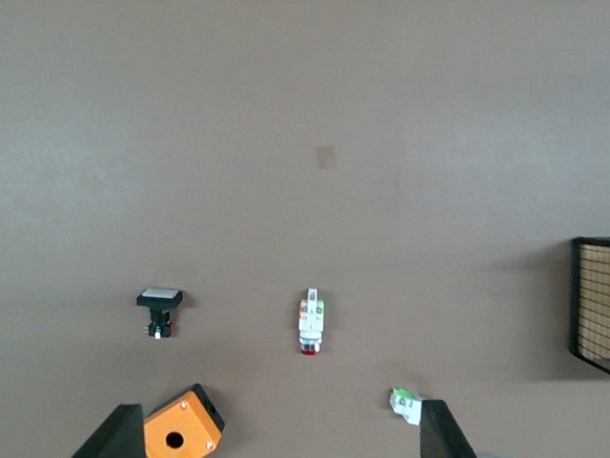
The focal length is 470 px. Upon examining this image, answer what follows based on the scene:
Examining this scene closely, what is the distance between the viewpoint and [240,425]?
62.4 cm

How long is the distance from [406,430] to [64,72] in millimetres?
650

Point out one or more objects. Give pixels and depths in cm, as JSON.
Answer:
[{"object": "orange box", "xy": [182, 431], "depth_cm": 56.0}]

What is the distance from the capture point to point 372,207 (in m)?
0.610

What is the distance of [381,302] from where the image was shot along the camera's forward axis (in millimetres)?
614

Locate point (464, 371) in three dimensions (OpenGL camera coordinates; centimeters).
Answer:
(21.1, -18.9, -61.4)

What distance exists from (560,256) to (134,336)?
22.55 inches

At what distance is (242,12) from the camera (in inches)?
23.80

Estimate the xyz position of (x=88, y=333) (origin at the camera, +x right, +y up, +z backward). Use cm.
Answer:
(-28.7, -13.9, -62.4)

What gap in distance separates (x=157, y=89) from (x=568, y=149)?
1.768 feet

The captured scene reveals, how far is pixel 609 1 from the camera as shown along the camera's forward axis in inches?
23.39

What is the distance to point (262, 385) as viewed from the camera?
0.621 meters

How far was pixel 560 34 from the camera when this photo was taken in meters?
0.597

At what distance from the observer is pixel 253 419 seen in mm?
623

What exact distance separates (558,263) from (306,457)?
0.422 m
